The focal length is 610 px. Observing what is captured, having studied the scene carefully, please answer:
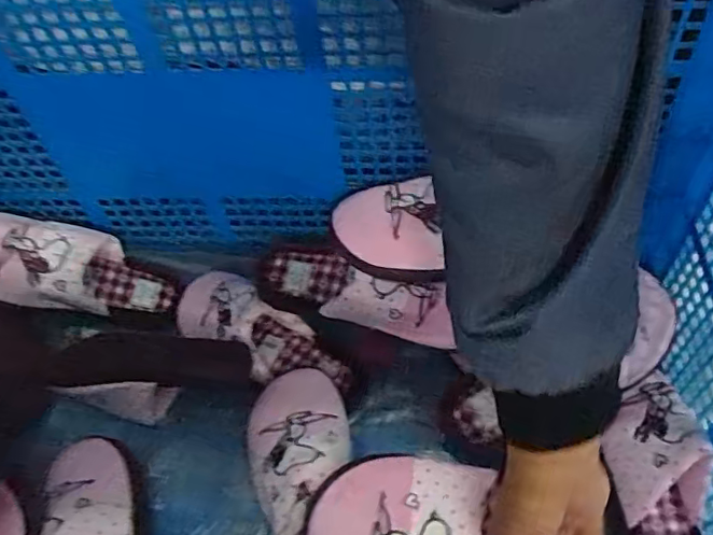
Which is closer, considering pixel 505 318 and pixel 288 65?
pixel 505 318

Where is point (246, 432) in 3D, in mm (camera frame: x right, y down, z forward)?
(-110, 166, 616)

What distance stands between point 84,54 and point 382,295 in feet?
1.110

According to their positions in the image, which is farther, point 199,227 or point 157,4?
point 199,227

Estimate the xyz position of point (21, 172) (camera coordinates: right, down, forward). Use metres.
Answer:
(-0.350, -0.099, 0.656)

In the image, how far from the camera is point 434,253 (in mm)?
562

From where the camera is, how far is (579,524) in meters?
0.468

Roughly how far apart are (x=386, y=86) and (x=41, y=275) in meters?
0.392

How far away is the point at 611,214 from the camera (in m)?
0.290

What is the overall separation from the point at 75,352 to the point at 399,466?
0.376 m

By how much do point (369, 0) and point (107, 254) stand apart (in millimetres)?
399

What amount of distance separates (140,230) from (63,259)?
0.301ft

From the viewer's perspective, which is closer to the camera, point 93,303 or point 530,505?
point 530,505

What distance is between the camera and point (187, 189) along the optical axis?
0.675 metres

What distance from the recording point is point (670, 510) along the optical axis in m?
0.519

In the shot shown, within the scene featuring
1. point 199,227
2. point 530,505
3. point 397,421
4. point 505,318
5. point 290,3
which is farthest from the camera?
point 199,227

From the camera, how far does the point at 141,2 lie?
49.5 centimetres

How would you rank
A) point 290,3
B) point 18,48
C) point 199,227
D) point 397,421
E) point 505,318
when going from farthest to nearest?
point 199,227 → point 397,421 → point 18,48 → point 290,3 → point 505,318

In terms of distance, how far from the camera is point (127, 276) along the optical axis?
0.707m

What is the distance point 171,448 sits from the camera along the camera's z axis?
0.604 metres

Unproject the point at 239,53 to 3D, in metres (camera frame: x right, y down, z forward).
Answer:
(-0.099, -0.182, 0.529)

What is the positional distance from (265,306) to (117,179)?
8.17 inches

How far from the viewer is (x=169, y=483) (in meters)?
0.590
